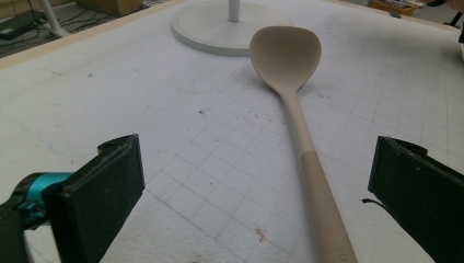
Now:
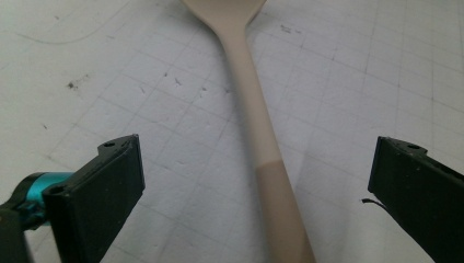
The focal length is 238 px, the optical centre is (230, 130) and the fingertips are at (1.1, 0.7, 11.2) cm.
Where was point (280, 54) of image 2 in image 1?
[316, 107]
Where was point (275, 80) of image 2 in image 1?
[312, 120]
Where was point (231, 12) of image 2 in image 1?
[287, 84]
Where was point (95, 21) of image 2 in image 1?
[212, 84]
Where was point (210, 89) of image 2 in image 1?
[274, 121]
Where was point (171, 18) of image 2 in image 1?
[252, 85]
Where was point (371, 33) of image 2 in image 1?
[378, 101]
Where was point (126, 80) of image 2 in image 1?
[228, 112]
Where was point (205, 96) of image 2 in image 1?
[271, 124]
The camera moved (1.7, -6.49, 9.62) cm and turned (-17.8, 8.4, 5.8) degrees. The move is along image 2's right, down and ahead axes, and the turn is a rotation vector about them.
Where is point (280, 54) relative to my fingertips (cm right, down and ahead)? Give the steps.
In image 1: (316, 107)
Lens distortion: small
With the camera's turn undone = (316, 107) rotated by (17.8, -8.4, -5.8) degrees = (277, 23)
Shift in y = 23 - 54 = -31 px
Pixels from centre = 23 - 130 = -107 px
Depth = (focal length * move down - pixels from centre * move ahead) / shift = (238 * (-6.49) - (-107) * 9.62) / (-31) = (-1544.62 - (-1029.34)) / (-31) = -515.28 / (-31) = 16.6 cm
Right of the camera = (x - centre x) * depth / focal length = (280 - 230) * 16.6 / 238 = 3.5 cm
Down from the camera = (y - centre y) * depth / focal length = (54 - 130) * 16.6 / 238 = -5.3 cm
From the fingertips = (right, down, depth) - fingertips = (3.5, -5.3, 16.6) - (1.1, 0.7, 11.2) = (2.4, -6.0, 5.4) cm
Between the fingers? no
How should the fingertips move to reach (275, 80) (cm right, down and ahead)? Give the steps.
In image 1: (312, 120)
Lens distortion: small
With the camera's turn undone = (312, 120) rotated by (17.8, -8.4, -5.8) degrees = (273, 37)
Shift in y = 37 - 80 = -43 px
Pixels from centre = 37 - 130 = -93 px
Depth = (focal length * move down - pixels from centre * move ahead) / shift = (238 * (-6.49) - (-93) * 9.62) / (-43) = (-1544.62 - (-894.66)) / (-43) = -649.96 / (-43) = 15.1 cm
Right of the camera = (x - centre x) * depth / focal length = (275 - 230) * 15.1 / 238 = 2.9 cm
Down from the camera = (y - centre y) * depth / focal length = (80 - 130) * 15.1 / 238 = -3.2 cm
From the fingertips = (right, down, depth) - fingertips = (2.9, -3.2, 15.1) - (1.1, 0.7, 11.2) = (1.8, -3.9, 3.9) cm
Between the fingers? no
